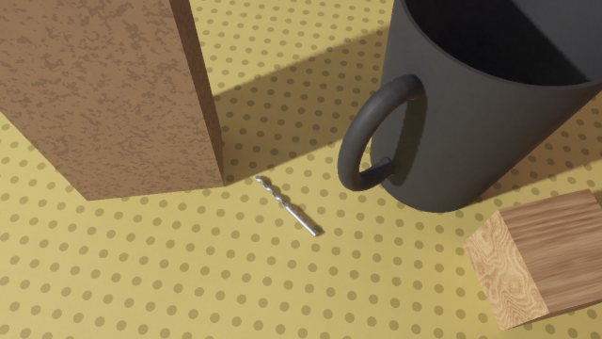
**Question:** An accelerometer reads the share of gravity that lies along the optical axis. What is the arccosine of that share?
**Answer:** about 29 degrees

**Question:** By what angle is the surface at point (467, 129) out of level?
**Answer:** about 86 degrees

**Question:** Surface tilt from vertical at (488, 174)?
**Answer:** about 4 degrees

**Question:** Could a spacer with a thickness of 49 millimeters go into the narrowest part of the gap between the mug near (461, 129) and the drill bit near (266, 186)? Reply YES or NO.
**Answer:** NO

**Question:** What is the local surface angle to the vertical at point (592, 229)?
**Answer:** about 90 degrees

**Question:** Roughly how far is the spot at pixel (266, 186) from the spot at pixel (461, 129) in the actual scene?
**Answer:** about 120 millimeters

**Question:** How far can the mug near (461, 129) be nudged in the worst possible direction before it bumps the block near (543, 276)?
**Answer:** about 16 millimeters

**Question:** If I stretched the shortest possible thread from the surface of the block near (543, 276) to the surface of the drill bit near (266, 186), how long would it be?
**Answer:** about 80 millimeters

